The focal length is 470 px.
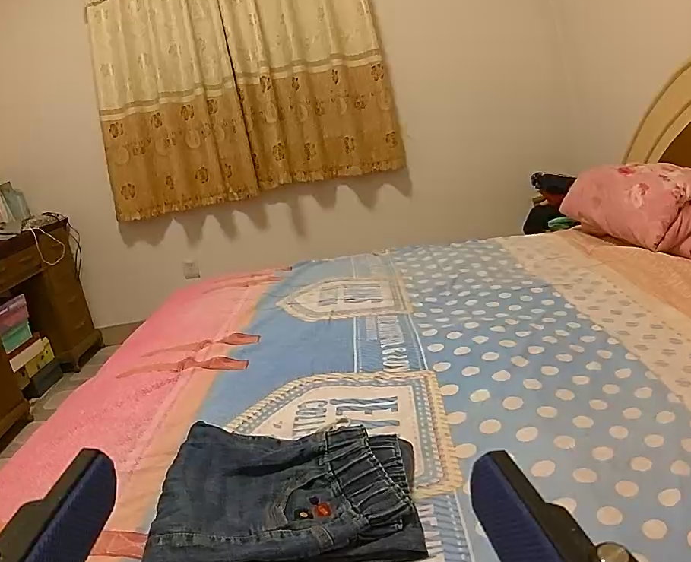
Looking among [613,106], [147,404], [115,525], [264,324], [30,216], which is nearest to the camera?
[115,525]

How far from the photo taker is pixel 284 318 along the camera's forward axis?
1119 mm

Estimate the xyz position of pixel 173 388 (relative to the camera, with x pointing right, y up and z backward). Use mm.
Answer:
(-315, -197, -803)

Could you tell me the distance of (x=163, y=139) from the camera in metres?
2.206

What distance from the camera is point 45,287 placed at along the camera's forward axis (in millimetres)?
2032

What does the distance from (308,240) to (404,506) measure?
2.004 meters

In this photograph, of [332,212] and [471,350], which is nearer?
[471,350]

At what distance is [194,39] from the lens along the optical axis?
2.104 meters

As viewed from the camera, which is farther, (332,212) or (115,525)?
(332,212)

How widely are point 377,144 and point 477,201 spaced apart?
0.601m

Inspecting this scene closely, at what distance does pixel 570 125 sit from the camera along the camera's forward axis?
2276 mm

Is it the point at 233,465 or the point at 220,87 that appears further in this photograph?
the point at 220,87

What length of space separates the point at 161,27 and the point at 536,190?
216.0 cm

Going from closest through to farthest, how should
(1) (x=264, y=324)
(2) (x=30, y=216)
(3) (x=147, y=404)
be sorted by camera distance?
(3) (x=147, y=404) < (1) (x=264, y=324) < (2) (x=30, y=216)

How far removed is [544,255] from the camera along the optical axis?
1414mm

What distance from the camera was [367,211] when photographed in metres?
2.381

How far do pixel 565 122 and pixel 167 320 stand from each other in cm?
223.2

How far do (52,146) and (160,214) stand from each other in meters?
0.813

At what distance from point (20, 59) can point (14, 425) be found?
2115 mm

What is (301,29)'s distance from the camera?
6.954 feet

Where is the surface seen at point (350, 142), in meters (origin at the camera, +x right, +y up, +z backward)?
(0.037, 0.686, -2.254)

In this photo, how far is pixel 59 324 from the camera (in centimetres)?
210.1

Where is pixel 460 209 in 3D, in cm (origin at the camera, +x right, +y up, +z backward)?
(60.4, 37.6, -238.5)
